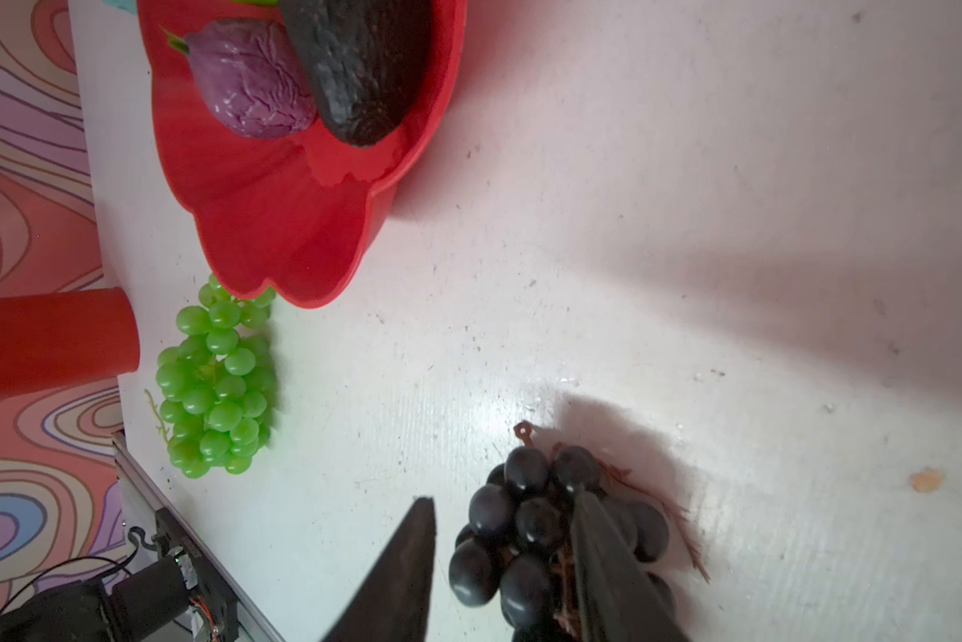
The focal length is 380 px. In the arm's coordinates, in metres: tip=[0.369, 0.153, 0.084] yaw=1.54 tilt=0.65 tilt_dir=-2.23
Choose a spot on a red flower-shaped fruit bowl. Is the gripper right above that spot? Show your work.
Red flower-shaped fruit bowl: pixel (288, 202)
Where the gripper would land: (606, 415)
Offset right in the picture ≈ -0.201 m
Offset up in the picture ≈ 0.091 m
Picture right, in the arm's axes = (cos(yaw), sin(yaw)) = (cos(1.54), sin(1.54)) = (0.031, 1.000)
Picture up, in the arm's axes = (-sin(yaw), cos(yaw)) = (-1.000, 0.031)
Move = offset right × picture right + offset up × picture up = -0.201 × (0.031, 1.000) + 0.091 × (-1.000, 0.031) = (-0.097, -0.198) m
Goal = tip + move = (0.369, 0.153) + (-0.097, -0.198) = (0.272, -0.045) m
Length of the move = √((-0.097)² + (-0.198)²) = 0.220 m
Lined up (within 0.02 m)? 0.220 ≥ 0.02, so no
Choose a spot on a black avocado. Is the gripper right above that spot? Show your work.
Black avocado: pixel (352, 2)
Where the gripper would land: (606, 415)
Offset right in the picture ≈ -0.083 m
Offset up in the picture ≈ 0.147 m
Picture right, in the arm's axes = (cos(yaw), sin(yaw)) = (cos(1.54), sin(1.54)) = (0.031, 1.000)
Picture up, in the arm's axes = (-sin(yaw), cos(yaw)) = (-1.000, 0.031)
Move = offset right × picture right + offset up × picture up = -0.083 × (0.031, 1.000) + 0.147 × (-1.000, 0.031) = (-0.150, -0.078) m
Goal = tip + move = (0.369, 0.153) + (-0.150, -0.078) = (0.219, 0.075) m
Length of the move = √((-0.150)² + (-0.078)²) = 0.169 m
Lined up (within 0.02 m)? 0.169 ≥ 0.02, so no
